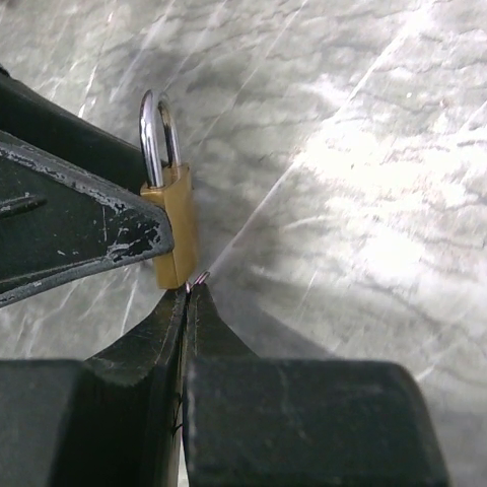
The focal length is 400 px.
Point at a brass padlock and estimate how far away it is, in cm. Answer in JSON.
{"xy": [168, 188], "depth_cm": 11.4}
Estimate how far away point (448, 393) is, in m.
0.111
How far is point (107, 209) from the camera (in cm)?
10.4
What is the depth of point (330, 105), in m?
0.137
